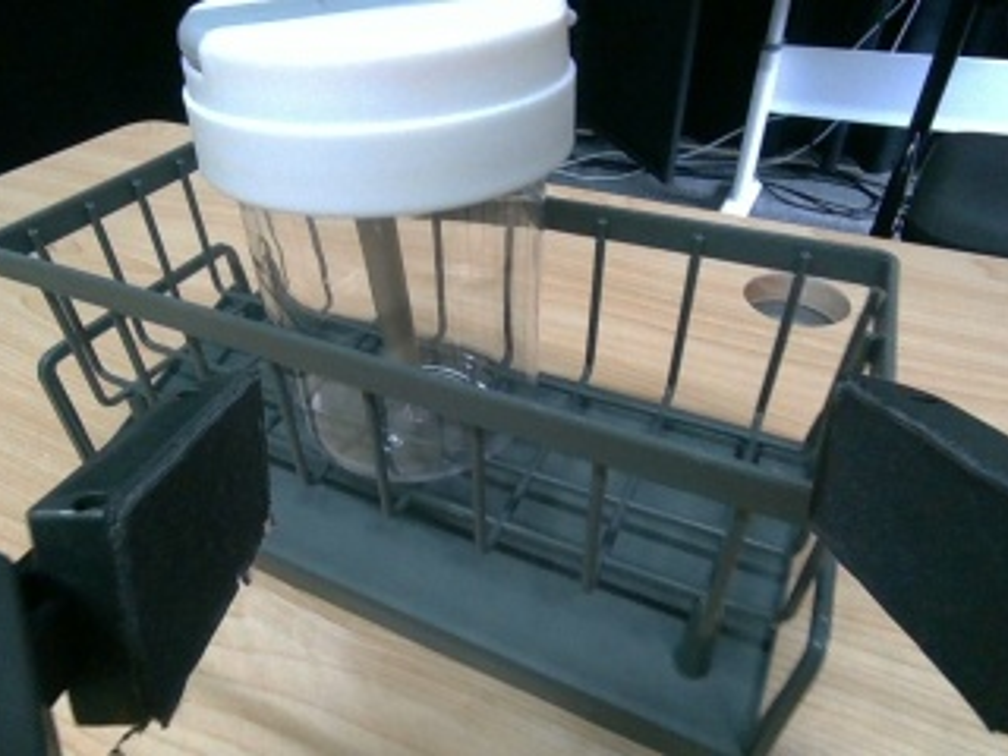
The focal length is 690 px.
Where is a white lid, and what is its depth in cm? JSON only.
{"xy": [376, 111], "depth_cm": 11.8}
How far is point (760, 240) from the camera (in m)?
0.179
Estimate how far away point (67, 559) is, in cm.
6.2
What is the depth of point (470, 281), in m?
0.146
